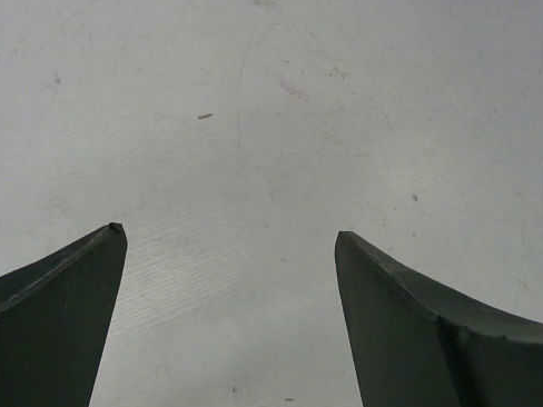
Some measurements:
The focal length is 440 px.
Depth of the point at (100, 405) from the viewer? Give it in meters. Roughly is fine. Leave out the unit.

0.29

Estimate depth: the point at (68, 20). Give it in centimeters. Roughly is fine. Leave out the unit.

36

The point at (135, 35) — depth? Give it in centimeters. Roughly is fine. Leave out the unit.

36

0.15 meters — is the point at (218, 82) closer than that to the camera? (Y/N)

N.

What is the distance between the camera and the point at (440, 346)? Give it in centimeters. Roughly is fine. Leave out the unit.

7

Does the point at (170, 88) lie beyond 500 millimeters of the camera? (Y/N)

N.

